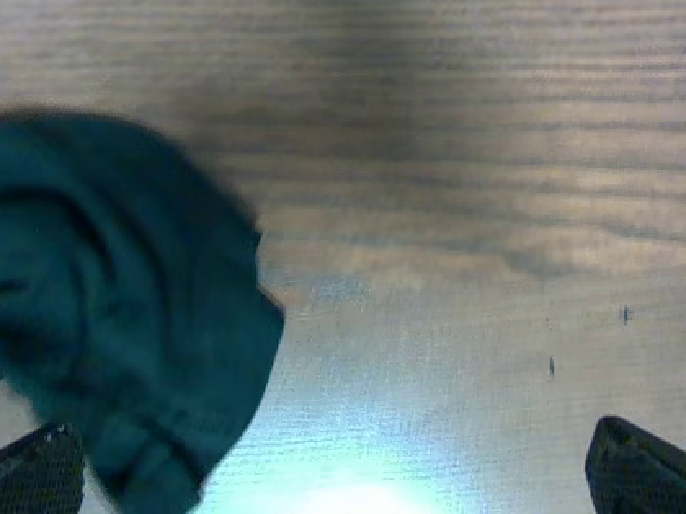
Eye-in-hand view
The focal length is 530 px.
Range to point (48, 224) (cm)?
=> Approx. 17.9 centimetres.
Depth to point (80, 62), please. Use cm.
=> Approx. 21.3 centimetres.
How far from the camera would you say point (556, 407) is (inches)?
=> Approx. 8.6 inches.
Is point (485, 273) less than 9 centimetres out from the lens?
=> No.
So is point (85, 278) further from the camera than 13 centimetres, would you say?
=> Yes.
